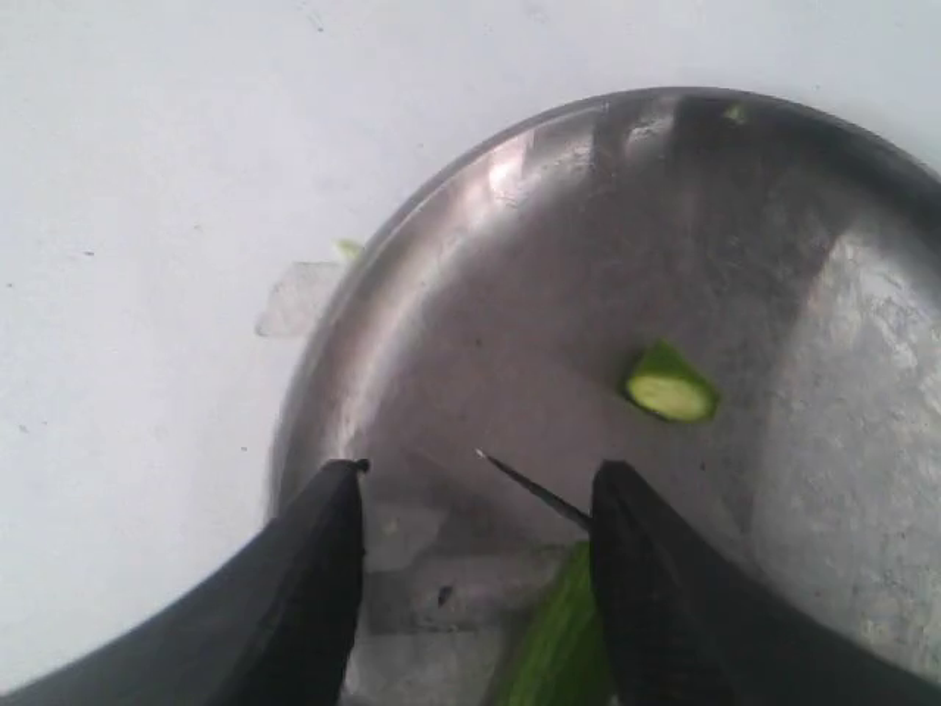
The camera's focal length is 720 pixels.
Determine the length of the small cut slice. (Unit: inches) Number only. 0.9
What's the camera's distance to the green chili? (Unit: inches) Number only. 6.6
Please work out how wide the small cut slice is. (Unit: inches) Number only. 0.6
